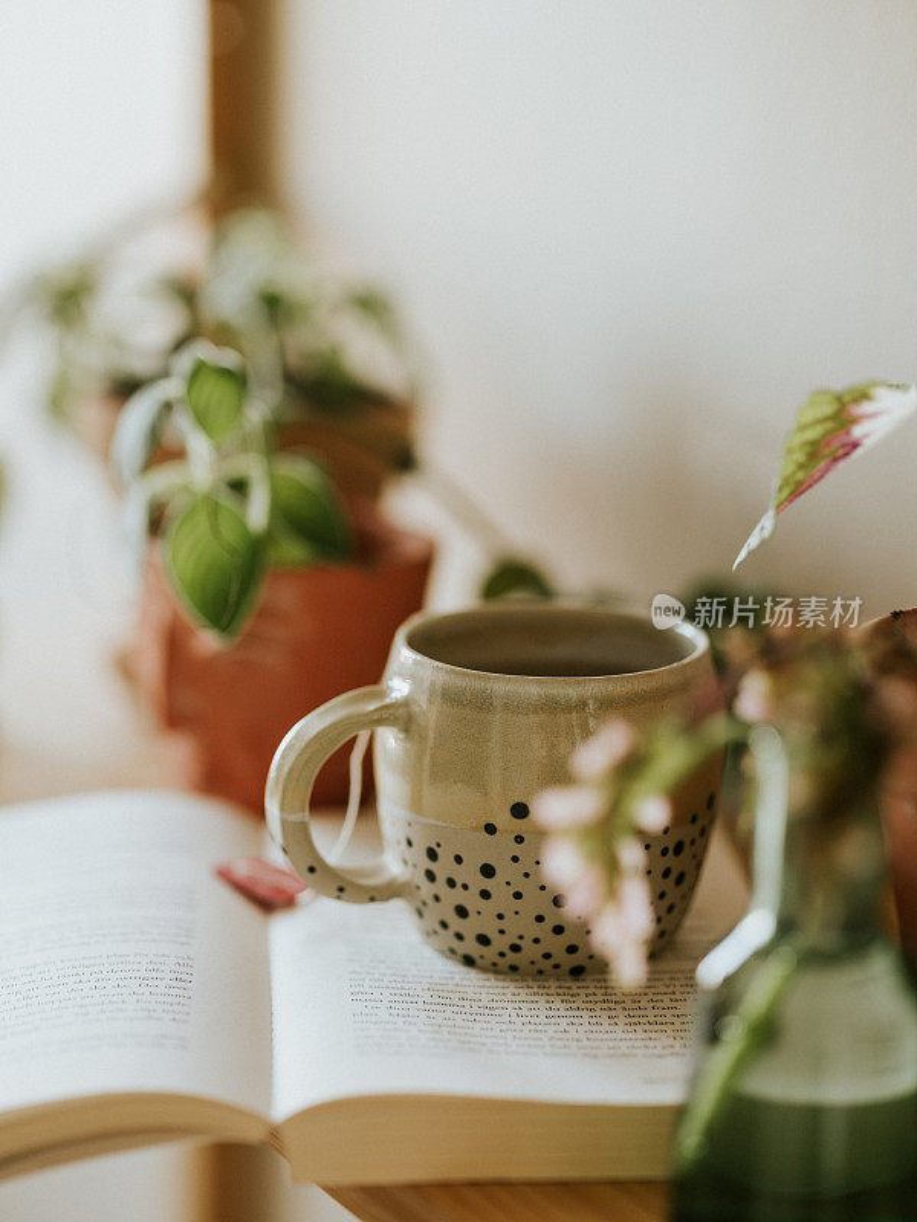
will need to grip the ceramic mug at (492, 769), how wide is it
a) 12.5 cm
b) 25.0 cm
a) 12.5 cm
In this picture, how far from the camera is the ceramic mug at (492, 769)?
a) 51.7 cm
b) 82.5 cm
a) 51.7 cm
